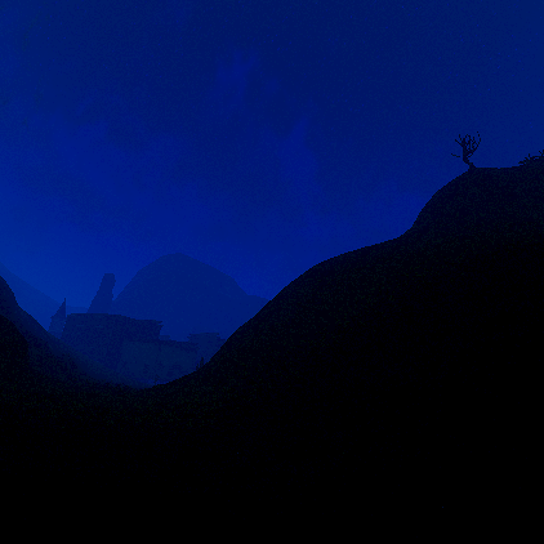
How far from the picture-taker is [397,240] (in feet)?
92.7

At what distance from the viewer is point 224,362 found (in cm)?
2318

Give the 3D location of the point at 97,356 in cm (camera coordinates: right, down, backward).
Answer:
(-3304, 1589, -7831)

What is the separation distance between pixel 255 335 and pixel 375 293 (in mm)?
8344

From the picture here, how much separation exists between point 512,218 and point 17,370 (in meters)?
30.0

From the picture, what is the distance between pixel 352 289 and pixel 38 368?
23.4 meters

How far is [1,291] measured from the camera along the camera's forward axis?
43.3 metres

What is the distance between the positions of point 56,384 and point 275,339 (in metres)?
12.7

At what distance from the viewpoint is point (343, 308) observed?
19.7 m

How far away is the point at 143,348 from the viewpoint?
248ft

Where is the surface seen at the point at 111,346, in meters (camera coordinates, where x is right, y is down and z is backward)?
(-30.43, 13.97, -78.45)

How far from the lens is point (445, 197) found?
33.2m

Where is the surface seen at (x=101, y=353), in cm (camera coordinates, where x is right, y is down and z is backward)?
(-3218, 1534, -7799)

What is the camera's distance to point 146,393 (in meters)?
22.2

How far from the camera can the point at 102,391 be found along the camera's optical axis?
88.9 ft

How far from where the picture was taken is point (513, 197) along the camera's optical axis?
28.9 m

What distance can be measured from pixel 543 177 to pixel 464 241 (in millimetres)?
14977

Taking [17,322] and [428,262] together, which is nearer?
[428,262]

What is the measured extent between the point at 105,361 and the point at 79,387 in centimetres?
5492
